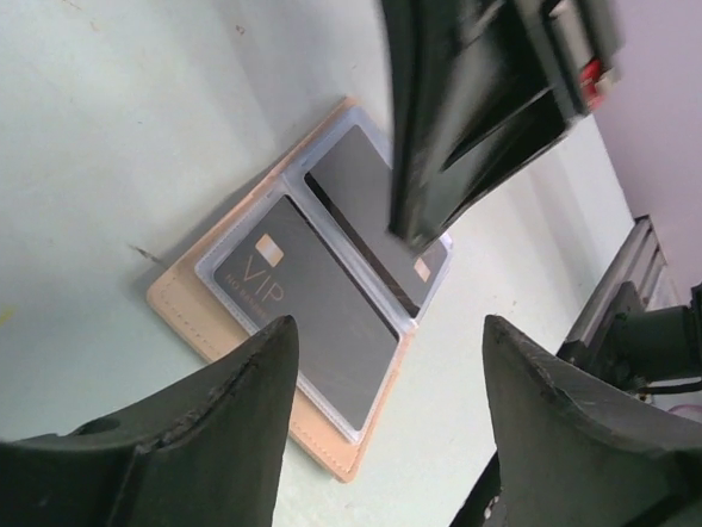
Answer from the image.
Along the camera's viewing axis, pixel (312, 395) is 7.7 in out.
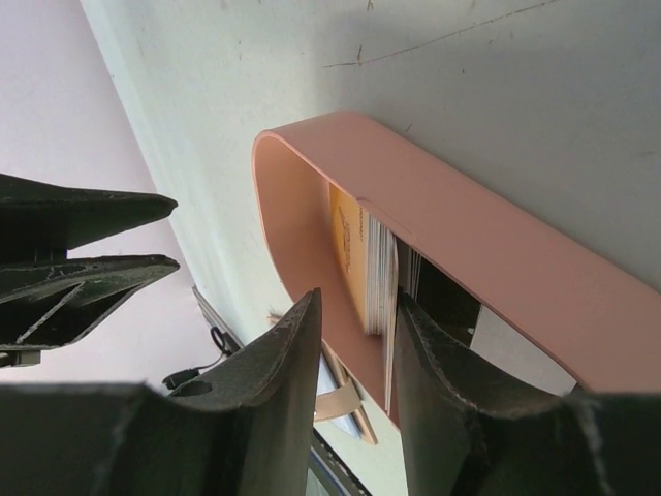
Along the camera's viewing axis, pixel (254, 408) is 2.2 in out.
